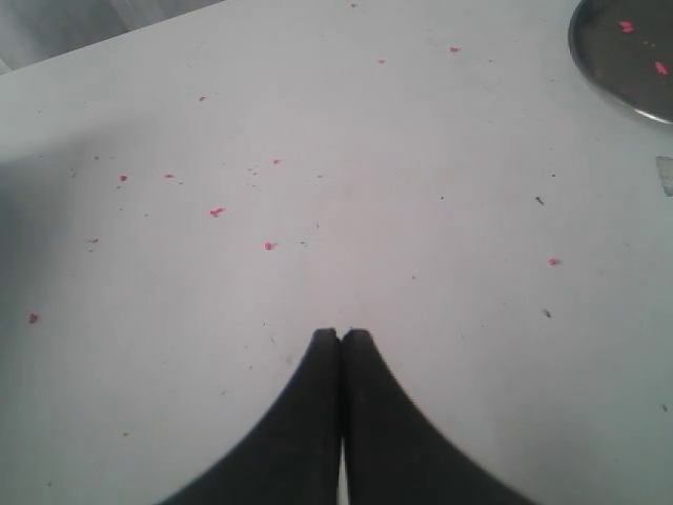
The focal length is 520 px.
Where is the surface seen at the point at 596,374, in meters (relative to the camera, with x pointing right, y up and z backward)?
(0.116, -0.064, -0.231)

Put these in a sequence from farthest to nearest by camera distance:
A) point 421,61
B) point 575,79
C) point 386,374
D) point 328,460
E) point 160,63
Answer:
point 160,63 > point 421,61 > point 575,79 > point 386,374 > point 328,460

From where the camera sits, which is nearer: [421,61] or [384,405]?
[384,405]

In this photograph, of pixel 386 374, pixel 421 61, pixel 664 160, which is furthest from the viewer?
pixel 421 61

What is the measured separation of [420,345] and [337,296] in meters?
0.058

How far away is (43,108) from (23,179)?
14.1 cm

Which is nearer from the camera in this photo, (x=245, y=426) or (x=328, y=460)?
(x=328, y=460)

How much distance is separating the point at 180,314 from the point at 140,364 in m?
0.036

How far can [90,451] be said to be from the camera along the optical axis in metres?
0.275

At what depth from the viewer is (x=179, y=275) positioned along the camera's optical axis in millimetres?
343

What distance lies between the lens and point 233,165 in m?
0.409

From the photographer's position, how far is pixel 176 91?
0.528 metres

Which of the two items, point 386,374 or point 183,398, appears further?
point 183,398

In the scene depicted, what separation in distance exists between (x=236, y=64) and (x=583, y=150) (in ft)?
1.153

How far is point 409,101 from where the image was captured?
404mm

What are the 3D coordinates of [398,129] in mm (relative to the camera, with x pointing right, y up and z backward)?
(47, 73, -384)

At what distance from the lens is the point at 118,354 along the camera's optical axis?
31.3 centimetres

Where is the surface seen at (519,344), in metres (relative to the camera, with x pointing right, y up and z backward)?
(0.088, -0.055, -0.249)

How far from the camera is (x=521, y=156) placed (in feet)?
1.085

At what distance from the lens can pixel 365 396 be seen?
87 millimetres

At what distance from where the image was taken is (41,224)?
1.403 ft

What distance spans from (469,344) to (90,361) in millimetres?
222

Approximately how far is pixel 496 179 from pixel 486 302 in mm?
91
